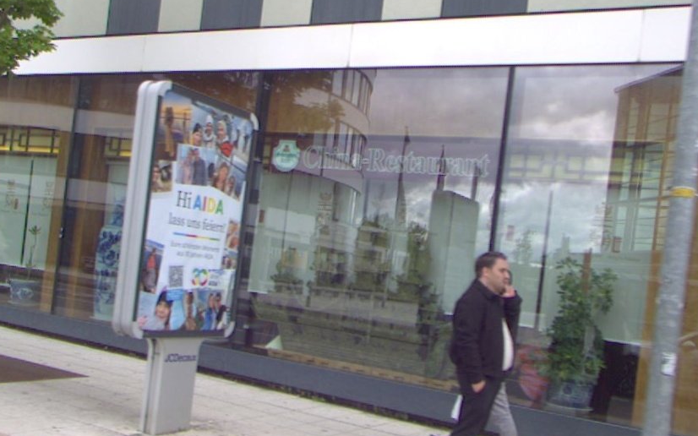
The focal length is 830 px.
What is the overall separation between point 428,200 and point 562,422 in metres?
2.71

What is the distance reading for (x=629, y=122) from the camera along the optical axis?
314 inches

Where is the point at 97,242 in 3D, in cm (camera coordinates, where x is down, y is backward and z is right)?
(34, -1141, -349)

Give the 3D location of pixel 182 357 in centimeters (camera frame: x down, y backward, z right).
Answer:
(106, -645, -132)

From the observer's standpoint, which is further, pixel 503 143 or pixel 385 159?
pixel 385 159

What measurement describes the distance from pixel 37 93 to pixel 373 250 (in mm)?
5774

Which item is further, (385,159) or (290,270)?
(290,270)

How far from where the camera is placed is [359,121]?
934 cm

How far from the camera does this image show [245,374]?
940 centimetres

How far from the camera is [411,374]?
8709 millimetres

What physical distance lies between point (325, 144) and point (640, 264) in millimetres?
3578

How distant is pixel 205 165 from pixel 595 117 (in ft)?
12.6

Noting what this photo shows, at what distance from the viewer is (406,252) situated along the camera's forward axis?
9.25 meters

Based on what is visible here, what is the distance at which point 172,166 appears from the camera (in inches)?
241

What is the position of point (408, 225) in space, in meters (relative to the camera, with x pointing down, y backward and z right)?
(0.09, -9.30, 0.65)

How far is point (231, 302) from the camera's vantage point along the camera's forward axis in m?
6.93

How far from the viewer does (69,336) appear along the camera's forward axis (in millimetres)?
10742

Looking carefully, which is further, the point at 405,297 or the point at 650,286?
the point at 405,297

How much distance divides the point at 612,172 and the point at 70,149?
710 centimetres

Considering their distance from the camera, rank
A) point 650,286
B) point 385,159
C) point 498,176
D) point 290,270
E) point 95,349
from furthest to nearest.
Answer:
1. point 95,349
2. point 290,270
3. point 385,159
4. point 498,176
5. point 650,286

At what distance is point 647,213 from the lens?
26.5 feet

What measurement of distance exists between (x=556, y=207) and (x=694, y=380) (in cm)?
206

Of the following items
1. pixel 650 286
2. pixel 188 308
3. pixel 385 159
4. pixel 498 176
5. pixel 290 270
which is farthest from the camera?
pixel 290 270
